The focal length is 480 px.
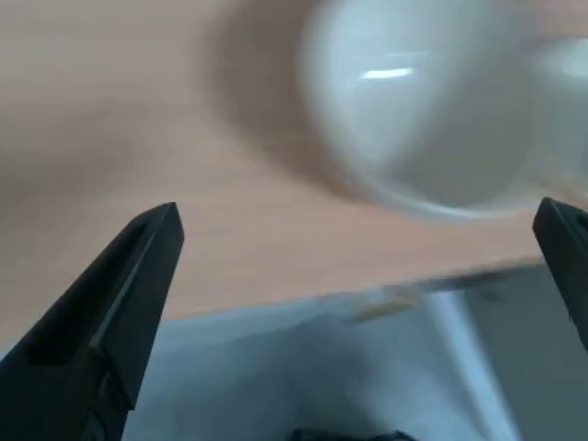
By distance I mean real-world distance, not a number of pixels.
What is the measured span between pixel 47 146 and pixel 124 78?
5.4 cm

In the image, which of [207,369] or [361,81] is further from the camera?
[207,369]

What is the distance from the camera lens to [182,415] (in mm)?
895

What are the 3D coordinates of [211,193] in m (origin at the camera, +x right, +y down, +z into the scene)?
(-0.041, -0.013, 0.249)

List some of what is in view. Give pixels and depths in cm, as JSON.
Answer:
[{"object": "deep bowl", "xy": [425, 115], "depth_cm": 29.5}]

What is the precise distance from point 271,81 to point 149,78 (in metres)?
0.067

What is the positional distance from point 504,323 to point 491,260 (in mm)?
703

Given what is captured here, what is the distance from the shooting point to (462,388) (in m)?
1.027

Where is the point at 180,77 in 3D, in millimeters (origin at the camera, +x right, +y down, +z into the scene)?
(-61, -78, 270)

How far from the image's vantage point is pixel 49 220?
226mm

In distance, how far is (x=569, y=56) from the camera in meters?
0.361

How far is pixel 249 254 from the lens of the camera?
0.794ft

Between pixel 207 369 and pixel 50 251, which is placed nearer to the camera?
pixel 50 251

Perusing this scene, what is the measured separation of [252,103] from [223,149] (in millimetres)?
35

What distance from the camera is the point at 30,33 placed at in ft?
0.846

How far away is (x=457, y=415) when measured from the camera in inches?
40.08

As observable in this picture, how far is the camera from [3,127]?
236 millimetres
